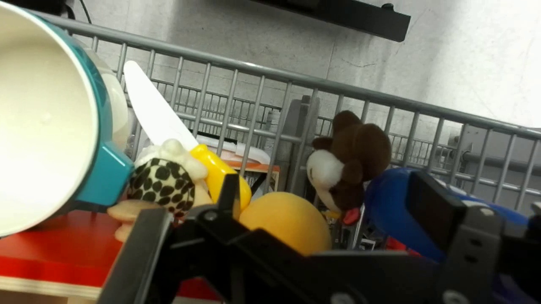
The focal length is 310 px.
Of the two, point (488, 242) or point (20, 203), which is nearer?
point (488, 242)

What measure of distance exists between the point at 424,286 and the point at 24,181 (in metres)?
0.23

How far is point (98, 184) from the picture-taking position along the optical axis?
0.18m

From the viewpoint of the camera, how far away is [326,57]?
3.129 feet

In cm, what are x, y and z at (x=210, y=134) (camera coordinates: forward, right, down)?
(66.4, -12.7, -3.6)

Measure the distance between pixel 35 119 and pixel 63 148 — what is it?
0.95 inches

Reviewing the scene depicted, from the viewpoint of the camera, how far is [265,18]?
0.93 m

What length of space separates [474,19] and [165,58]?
0.96 metres

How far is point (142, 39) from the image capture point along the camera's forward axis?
0.22m

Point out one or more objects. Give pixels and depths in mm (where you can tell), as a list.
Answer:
- wire shelf (261, 70)
- orange ball (291, 221): 192 mm
- bowl (47, 118): 202 mm
- plush toy (348, 164): 199 mm
- blue bottle (391, 207): 190 mm

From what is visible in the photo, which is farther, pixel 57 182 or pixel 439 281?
pixel 57 182

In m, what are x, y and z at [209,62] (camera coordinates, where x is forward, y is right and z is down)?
(0.227, -0.044, -0.065)

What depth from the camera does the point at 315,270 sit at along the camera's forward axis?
7.7cm

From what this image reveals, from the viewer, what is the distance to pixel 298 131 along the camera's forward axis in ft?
2.63

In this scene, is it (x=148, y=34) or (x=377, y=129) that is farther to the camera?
(x=148, y=34)

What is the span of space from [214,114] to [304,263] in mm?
798

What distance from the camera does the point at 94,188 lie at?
177 millimetres

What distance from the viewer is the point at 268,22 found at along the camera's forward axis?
935 mm
